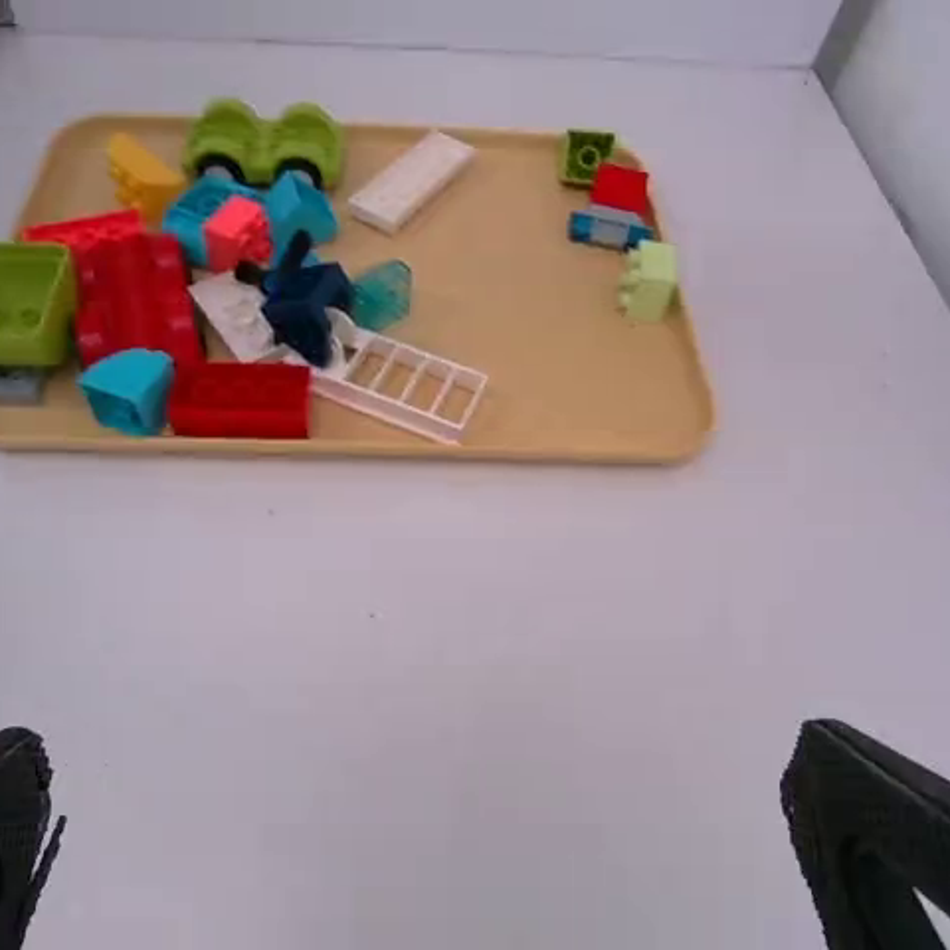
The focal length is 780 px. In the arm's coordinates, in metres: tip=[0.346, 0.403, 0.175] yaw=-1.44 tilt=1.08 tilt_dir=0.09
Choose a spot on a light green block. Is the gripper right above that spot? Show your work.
Light green block: at (646, 285)
Spot straight below the gripper: (377, 943)
Error right in the picture ~ 0.135 m
Error up in the picture ~ 0.307 m
Picture right, in the arm's axes = (cos(yaw), sin(yaw)) = (cos(-1.44), sin(-1.44)) = (0.130, -0.991)
Picture up, in the arm's axes = (-sin(yaw), cos(yaw)) = (0.991, 0.130)
Move = error right * picture right + error up * picture up = 0.135 * (0.130, -0.991) + 0.307 * (0.991, 0.130) = (0.322, -0.094) m
Target = tip + move = (0.346, 0.403) + (0.322, -0.094) = (0.668, 0.309) m
Distance to move = sqrt(0.322**2 + (-0.094)**2) = 0.335 m
Lined up (within 0.02 m)? 0.335 >= 0.02, so no
